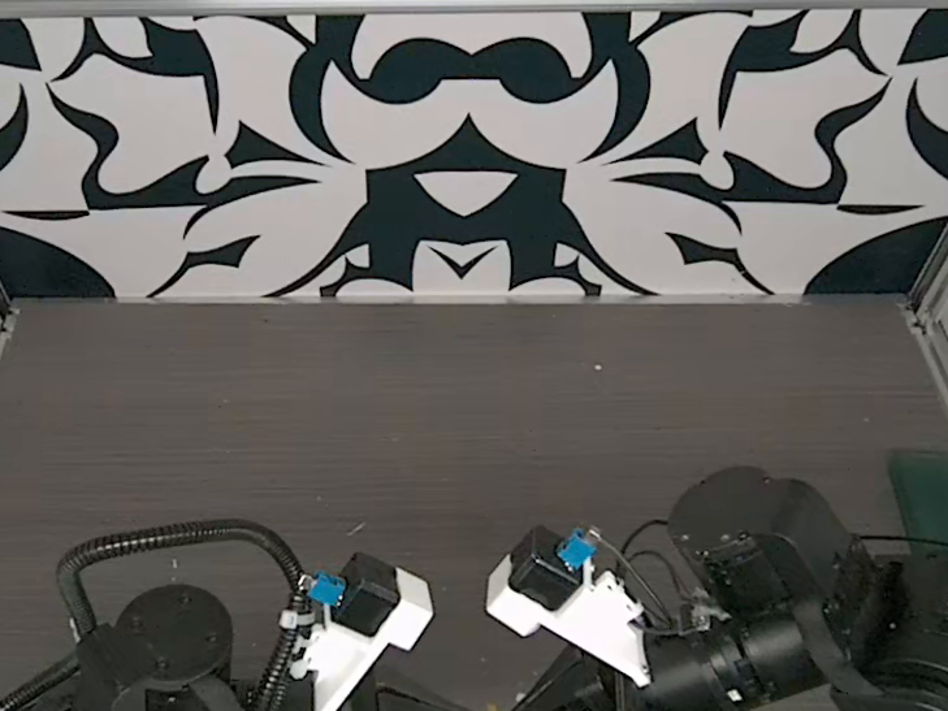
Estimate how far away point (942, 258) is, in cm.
120.5
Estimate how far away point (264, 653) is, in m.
0.505
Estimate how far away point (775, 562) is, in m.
0.453
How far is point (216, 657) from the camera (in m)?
0.472
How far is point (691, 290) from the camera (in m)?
1.272
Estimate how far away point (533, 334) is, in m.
1.247
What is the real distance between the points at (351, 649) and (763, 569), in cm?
21.1
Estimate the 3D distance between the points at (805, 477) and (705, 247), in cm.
81.9
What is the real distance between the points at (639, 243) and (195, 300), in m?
0.557
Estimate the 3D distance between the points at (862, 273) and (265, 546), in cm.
101.0
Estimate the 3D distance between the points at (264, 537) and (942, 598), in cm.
31.8
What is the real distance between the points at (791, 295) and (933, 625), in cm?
90.9
